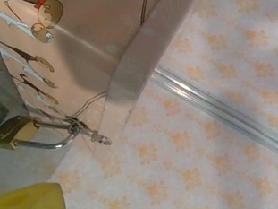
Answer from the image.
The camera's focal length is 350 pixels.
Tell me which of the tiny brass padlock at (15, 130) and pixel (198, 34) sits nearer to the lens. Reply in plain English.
Of the tiny brass padlock at (15, 130) and pixel (198, 34), the camera is closer to the tiny brass padlock at (15, 130).
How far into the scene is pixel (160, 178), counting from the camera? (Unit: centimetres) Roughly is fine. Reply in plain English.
The depth of pixel (160, 178) is 85 centimetres.
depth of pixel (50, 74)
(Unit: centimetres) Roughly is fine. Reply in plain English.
Measured from the camera, pixel (50, 74) is 20 centimetres away.
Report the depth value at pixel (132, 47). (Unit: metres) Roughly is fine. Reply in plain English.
The distance from the camera to pixel (132, 47) is 0.15 metres.
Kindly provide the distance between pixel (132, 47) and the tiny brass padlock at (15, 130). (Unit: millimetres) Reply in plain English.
distance from pixel (132, 47) to the tiny brass padlock at (15, 130) is roughly 162 millimetres
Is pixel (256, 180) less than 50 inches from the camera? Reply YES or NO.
YES
